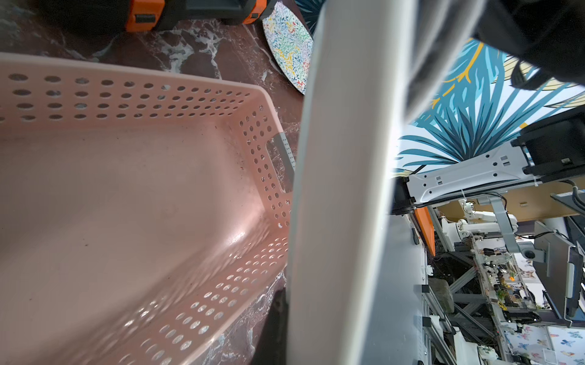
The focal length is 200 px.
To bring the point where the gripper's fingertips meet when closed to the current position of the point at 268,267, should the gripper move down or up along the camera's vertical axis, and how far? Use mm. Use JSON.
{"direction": "down", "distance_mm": 43}

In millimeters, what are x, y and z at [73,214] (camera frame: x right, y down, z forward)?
(-192, 27, 180)

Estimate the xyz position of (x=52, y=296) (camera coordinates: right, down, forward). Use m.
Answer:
(-0.188, 0.084, 0.160)

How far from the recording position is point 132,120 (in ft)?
0.724

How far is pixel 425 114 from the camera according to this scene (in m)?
0.696

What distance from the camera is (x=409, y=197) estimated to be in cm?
49.2

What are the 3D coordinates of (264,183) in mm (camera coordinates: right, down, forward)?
(-43, 3, 324)

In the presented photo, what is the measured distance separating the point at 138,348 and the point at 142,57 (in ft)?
0.977

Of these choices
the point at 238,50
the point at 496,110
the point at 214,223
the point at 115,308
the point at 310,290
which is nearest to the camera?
the point at 310,290

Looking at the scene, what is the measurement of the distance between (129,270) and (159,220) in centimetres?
5.1

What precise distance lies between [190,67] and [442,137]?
0.791m

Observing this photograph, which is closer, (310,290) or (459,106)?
(310,290)

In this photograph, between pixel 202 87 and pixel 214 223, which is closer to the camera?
pixel 202 87

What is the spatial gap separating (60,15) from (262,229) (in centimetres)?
30.7

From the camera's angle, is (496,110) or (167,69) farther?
(496,110)

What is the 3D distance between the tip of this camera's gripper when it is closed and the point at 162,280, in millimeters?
186

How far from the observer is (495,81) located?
0.578 meters

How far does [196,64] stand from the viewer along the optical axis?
0.316 metres

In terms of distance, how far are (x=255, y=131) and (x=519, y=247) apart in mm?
970

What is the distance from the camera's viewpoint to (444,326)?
83.7cm

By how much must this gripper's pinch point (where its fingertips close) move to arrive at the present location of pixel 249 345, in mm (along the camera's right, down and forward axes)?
(-55, 146, 168)

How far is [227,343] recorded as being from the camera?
24.5cm

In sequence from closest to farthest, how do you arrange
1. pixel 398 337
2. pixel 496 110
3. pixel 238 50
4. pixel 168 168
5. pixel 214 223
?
pixel 168 168, pixel 214 223, pixel 238 50, pixel 398 337, pixel 496 110

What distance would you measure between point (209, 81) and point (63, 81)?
0.110 m

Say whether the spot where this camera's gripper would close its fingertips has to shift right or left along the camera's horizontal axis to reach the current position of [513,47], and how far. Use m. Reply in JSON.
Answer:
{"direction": "right", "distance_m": 0.091}

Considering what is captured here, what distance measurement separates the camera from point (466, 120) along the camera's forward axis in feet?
2.153

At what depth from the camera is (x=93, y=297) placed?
0.176 meters
